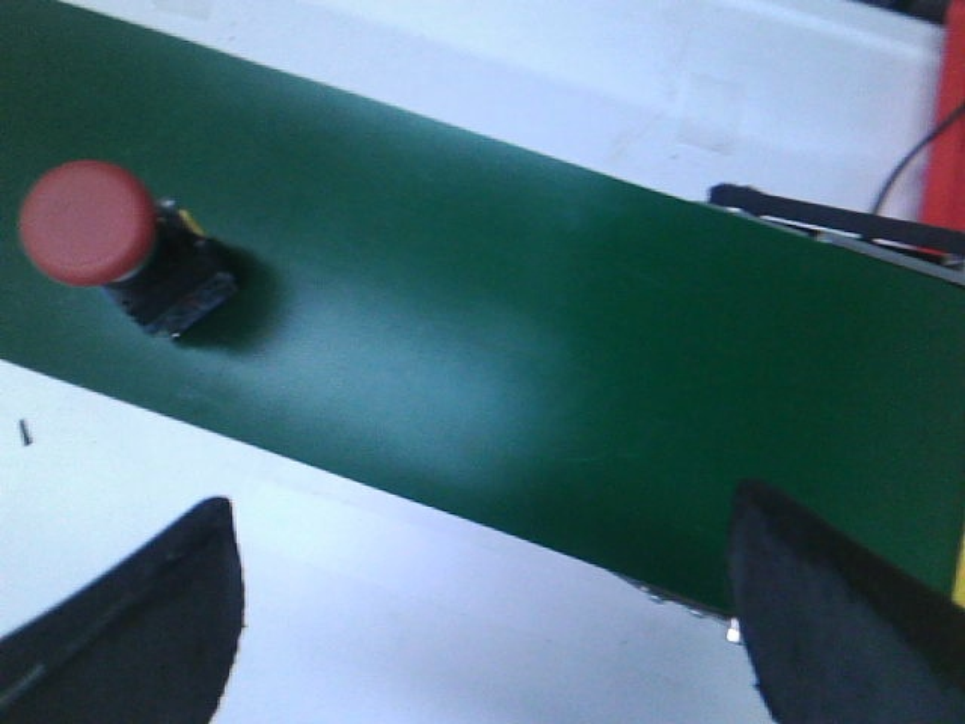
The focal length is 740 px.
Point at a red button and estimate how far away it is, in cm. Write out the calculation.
Position in the image: (88, 210)
Endpoints: (87, 160), (87, 285)
Apparent size = 285 - 160 = 125 px
Actual size ~ 3.5 cm
Depth = focal length * actual size / apparent size = 740 * 3.5 / 125 = 20.7 cm
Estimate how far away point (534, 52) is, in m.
0.391
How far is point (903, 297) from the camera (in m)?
0.294
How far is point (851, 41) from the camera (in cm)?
39.7
